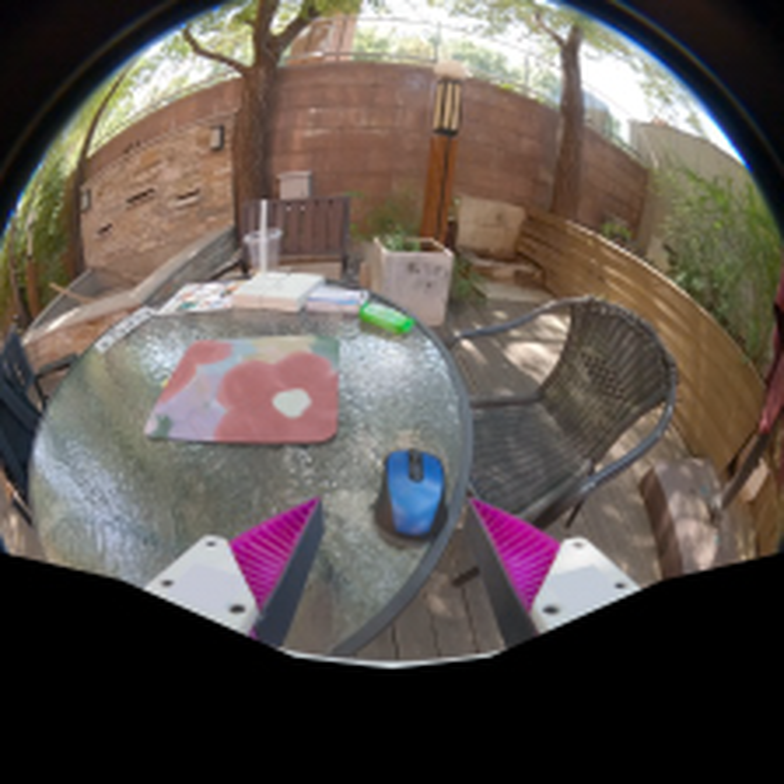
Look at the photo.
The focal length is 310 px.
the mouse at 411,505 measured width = 2 in
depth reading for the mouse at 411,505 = 9 in
